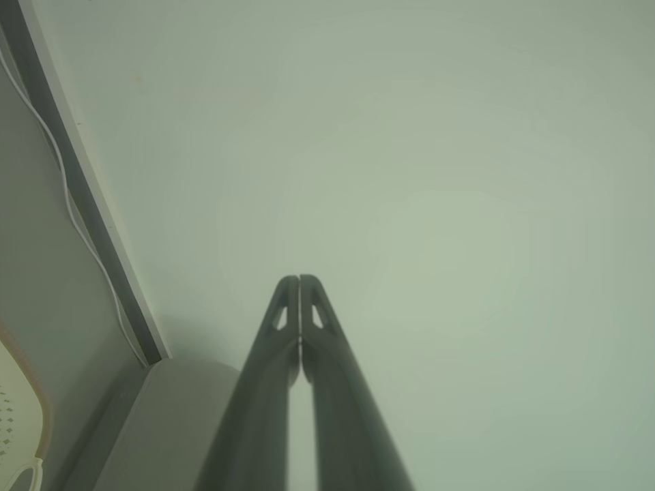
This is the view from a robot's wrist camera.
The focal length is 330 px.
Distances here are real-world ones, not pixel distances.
[request] How much distance lies between the spot at (207,53) and the spot at (249,254), point to point?
[reply] approx 398mm
[request] nearer the camera? the spot at (207,53) or the spot at (338,202)
[reply] The spot at (207,53) is nearer the lens.
[request] Is the spot at (145,149) nearer the camera than the spot at (166,365) is?
[reply] yes
[request] How far away from the viewer does the spot at (112,156) sit?
[reply] Estimated at 642mm.
[request] So how far away from us is the spot at (649,125) in this picture?
[reply] About 619mm from the camera.
